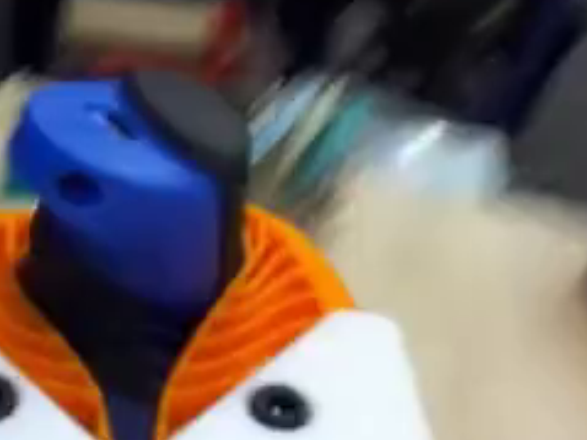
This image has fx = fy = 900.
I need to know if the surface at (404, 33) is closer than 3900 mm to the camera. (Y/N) Y
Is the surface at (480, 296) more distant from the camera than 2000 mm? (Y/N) N
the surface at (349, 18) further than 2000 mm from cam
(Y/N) Y
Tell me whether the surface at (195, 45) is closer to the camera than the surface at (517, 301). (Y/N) N
